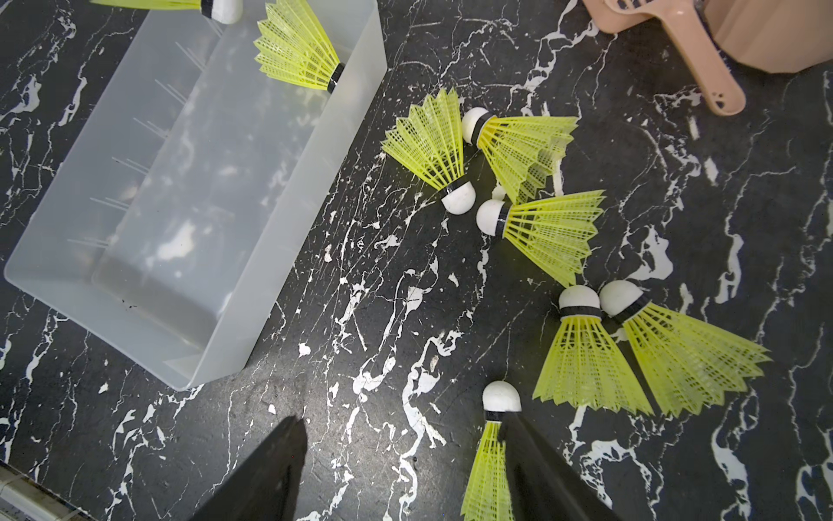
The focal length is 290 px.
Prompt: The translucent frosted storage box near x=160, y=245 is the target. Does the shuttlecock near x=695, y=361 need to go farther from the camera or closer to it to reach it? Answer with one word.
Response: farther

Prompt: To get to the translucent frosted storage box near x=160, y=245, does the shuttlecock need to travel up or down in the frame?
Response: up

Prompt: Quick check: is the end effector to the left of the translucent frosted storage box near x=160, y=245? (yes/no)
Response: no

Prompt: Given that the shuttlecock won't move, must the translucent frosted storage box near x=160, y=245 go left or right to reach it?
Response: right

